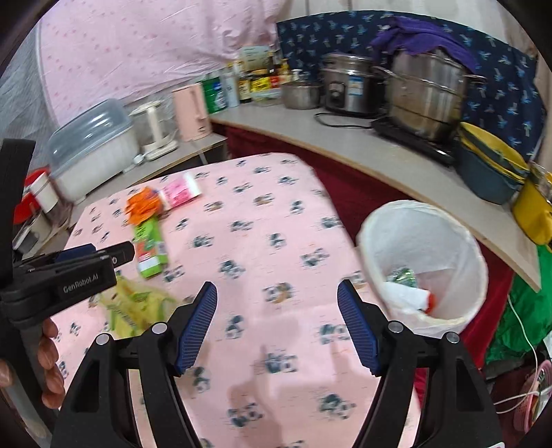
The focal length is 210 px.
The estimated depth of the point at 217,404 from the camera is 6.8 in.
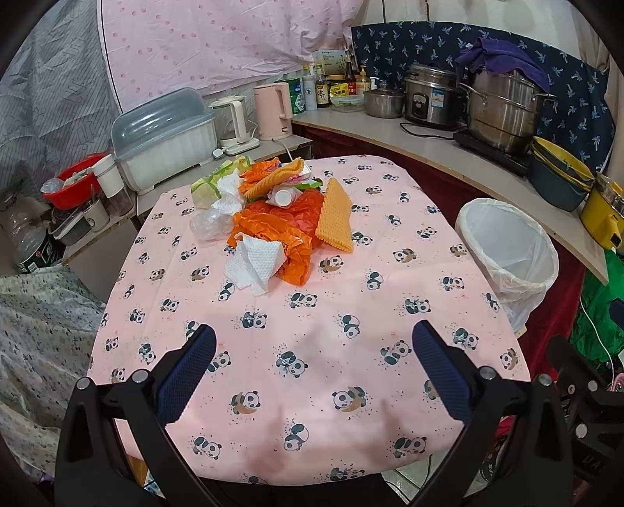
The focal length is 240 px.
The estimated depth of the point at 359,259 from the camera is 14.4 in.
